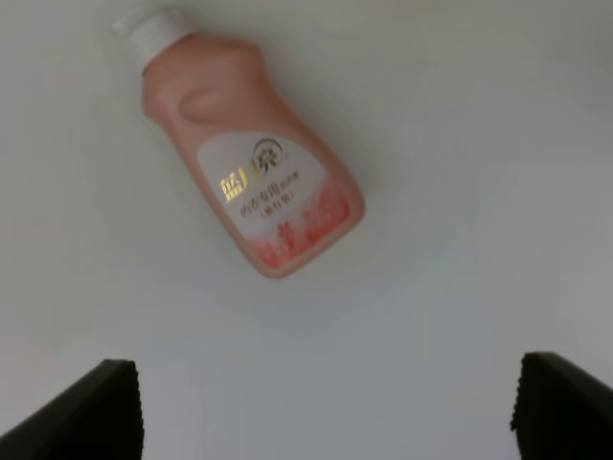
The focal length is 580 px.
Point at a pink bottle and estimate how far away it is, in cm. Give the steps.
Position in the image: (283, 195)
Endpoints: (184, 161), (278, 95)
Span in the image = √((278 - 184)² + (161 - 95)²) = 115 px
Actual span ≈ 5.0 cm
Distance from the camera = focal length × actual span / span in the image = 580 × 5.0 / 115 = 25.2 cm
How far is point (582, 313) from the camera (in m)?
0.28
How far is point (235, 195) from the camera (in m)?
0.25
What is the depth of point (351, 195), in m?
0.26
